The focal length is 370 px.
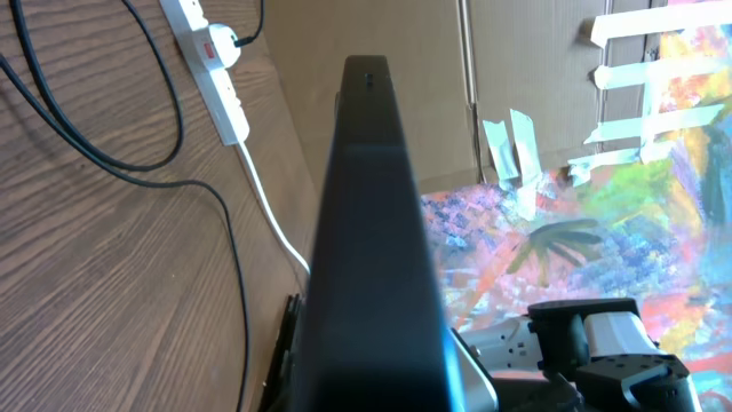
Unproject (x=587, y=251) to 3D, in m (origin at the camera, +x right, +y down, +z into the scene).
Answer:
(0.662, 0.134, 1.110)

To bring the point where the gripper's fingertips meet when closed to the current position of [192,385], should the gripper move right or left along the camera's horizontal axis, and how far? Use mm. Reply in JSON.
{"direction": "left", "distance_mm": 30}

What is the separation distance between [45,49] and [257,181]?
0.335 m

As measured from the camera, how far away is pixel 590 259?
3.685 ft

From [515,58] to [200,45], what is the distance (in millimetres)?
692

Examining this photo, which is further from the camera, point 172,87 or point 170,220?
point 172,87

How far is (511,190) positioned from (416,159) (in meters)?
0.282

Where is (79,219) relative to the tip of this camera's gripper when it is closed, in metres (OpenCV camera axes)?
(-0.211, -0.025, 0.176)

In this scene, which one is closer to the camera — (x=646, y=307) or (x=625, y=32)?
(x=625, y=32)

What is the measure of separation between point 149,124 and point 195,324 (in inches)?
8.23

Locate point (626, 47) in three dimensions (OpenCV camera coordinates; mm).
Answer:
(595, -365, 844)

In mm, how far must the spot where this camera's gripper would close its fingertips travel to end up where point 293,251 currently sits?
624

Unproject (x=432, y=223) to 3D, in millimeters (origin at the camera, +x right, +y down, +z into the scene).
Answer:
(189, 49, 1071)

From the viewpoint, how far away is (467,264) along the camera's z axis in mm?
1142

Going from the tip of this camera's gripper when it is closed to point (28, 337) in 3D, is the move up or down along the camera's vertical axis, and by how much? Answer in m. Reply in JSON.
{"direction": "down", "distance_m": 0.045}

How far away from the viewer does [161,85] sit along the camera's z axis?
407mm

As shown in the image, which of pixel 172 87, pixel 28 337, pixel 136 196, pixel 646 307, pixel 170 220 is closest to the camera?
pixel 28 337

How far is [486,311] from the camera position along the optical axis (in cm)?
122.7

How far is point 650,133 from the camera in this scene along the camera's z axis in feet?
3.081

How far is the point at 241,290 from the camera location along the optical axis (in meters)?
0.494

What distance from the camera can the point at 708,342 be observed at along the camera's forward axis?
126.1 cm

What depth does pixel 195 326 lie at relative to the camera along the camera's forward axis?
1.250 ft

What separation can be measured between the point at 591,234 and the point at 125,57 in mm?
1171

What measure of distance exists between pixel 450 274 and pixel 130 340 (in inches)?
38.56

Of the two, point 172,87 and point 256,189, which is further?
point 256,189

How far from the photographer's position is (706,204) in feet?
3.394

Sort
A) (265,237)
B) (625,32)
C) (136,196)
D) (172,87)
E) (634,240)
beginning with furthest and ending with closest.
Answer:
1. (634,240)
2. (625,32)
3. (265,237)
4. (172,87)
5. (136,196)
